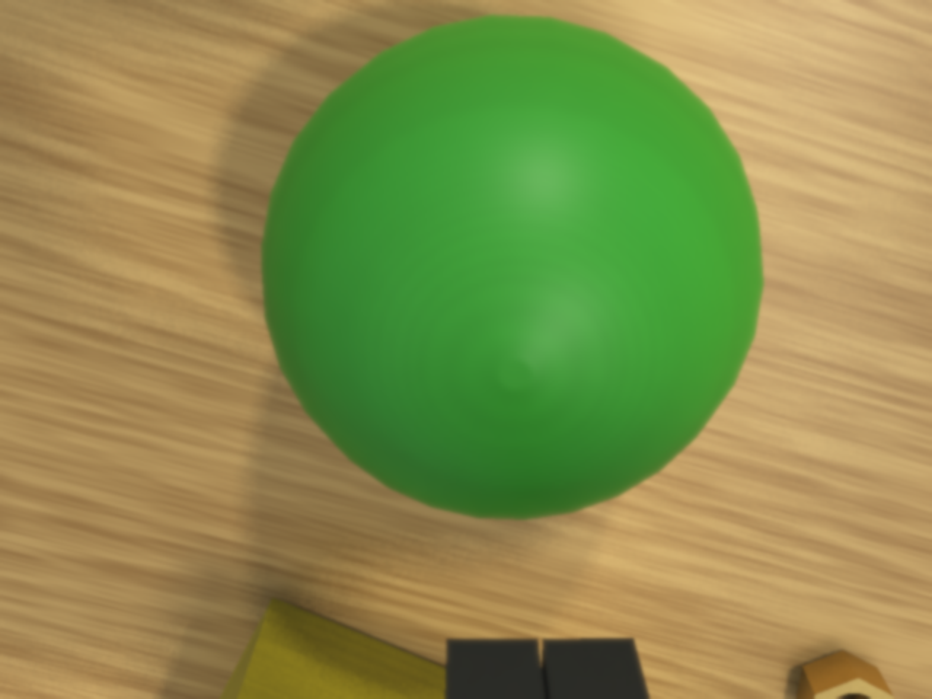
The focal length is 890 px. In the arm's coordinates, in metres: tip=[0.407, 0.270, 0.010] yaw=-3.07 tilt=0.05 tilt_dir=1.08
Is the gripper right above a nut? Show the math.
Nut: pixel (842, 679)
Spot straight below the gripper: (523, 460)
Offset right in the picture ≈ 0.067 m
Offset up in the picture ≈ -0.046 m
Picture right, in the arm's axes = (cos(yaw), sin(yaw)) = (cos(-3.07), sin(-3.07)) = (-0.997, -0.072)
Picture up, in the arm's axes = (-sin(yaw), cos(yaw)) = (0.072, -0.997)
Move = offset right × picture right + offset up × picture up = 0.067 × (-0.997, -0.072) + (-0.046) × (0.072, -0.997) = (-0.070, 0.041) m
Goal = tip + move = (0.407, 0.270) + (-0.070, 0.041) = (0.337, 0.311) m
Length of the move = √((-0.070)² + 0.041²) = 0.081 m
Lined up (within 0.02 m)? 0.081 ≥ 0.02, so no
